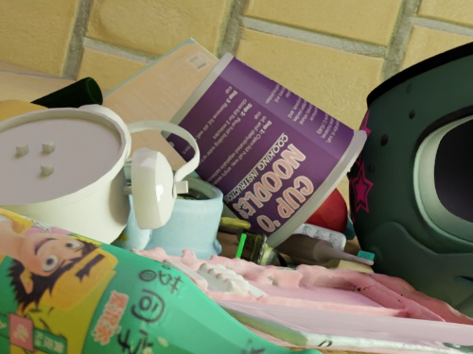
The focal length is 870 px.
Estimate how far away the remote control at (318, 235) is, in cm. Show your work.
Edges: (299, 226), (344, 249)
Actual size across the view ≈ 4.7 cm
Apparent size = √((344 − 299)² + (249 − 226)²) = 51 px
Depth = focal length × actual size ÷ apparent size = 870 × 4.7 ÷ 51 = 80.2 cm
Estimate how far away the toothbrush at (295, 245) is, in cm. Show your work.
Edges: (237, 250), (371, 260)
Actual size across the view ≈ 10.8 cm
Apparent size = √((371 − 237)² + (260 − 250)²) = 134 px
Depth = focal length × actual size ÷ apparent size = 870 × 10.8 ÷ 134 = 70.1 cm
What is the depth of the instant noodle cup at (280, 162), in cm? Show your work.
Edges: (193, 91), (325, 198)
Actual size across the view ≈ 13.4 cm
Apparent size = √((325 − 193)² + (198 − 91)²) = 170 px
Depth = focal length × actual size ÷ apparent size = 870 × 13.4 ÷ 170 = 68.6 cm
